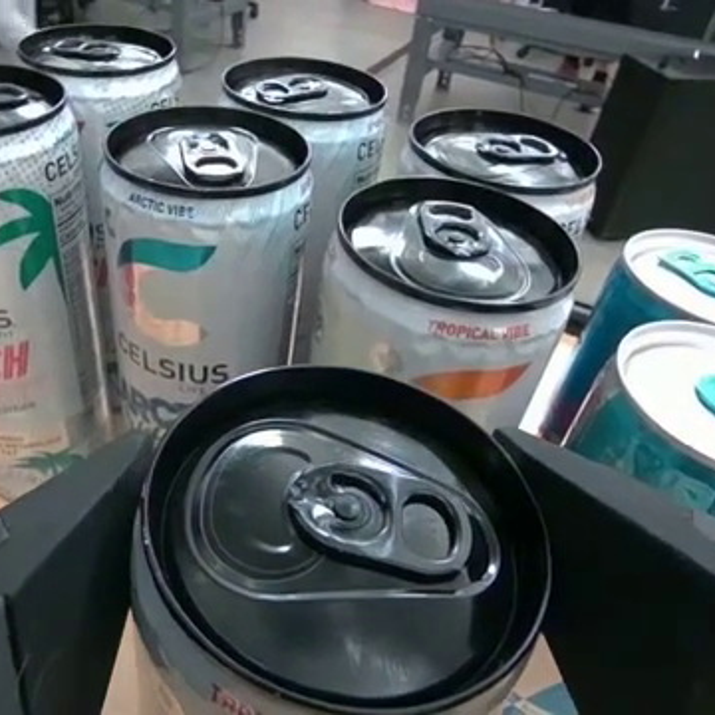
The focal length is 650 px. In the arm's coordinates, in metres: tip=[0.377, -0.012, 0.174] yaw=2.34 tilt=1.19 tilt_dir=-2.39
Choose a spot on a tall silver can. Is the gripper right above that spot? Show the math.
Tall silver can: at (340, 519)
Where the gripper would land: (339, 462)
Error right in the picture ≈ -0.003 m
Error up in the picture ≈ -0.020 m
Picture right, in the arm's axes = (cos(yaw), sin(yaw)) = (cos(2.34), sin(2.34)) = (-0.696, 0.718)
Picture up, in the arm's axes = (-sin(yaw), cos(yaw)) = (-0.718, -0.696)
Move = error right * picture right + error up * picture up = -0.003 * (-0.696, 0.718) + (-0.020) * (-0.718, -0.696) = (0.016, 0.012) m
Target = tip + move = (0.377, -0.012) + (0.016, 0.012) = (0.393, 0.000) m
Length of the move = sqrt(0.016^2 + 0.012^2) = 0.02000 m
Lined up (within 0.02 m)? 0.02000 >= 0.02, so no
